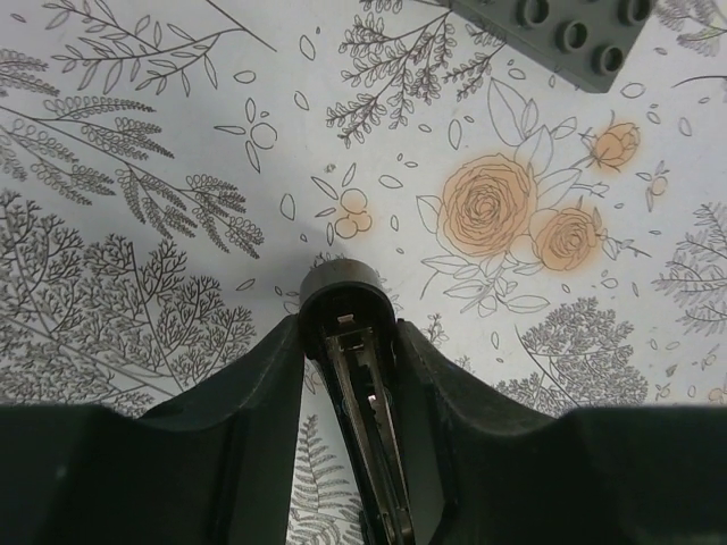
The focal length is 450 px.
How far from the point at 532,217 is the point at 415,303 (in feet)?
0.185

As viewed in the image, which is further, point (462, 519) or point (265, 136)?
point (265, 136)

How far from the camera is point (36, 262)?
5.50 inches

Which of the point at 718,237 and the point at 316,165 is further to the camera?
the point at 718,237

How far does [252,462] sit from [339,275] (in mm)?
79

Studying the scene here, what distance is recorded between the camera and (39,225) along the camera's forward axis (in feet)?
0.446

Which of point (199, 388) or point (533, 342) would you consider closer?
point (199, 388)

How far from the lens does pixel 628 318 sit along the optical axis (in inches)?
8.02

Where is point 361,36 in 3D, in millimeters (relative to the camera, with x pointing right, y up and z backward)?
(2, 74, -136)

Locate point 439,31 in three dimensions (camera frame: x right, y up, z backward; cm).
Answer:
(2.7, 7.8, -14.0)

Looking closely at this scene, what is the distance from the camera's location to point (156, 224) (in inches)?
5.64

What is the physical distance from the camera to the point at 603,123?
6.46 inches

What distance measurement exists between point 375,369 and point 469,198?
0.071 metres

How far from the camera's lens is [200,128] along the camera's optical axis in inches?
5.34

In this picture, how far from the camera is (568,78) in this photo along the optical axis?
153 millimetres

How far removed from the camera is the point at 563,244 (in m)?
0.181
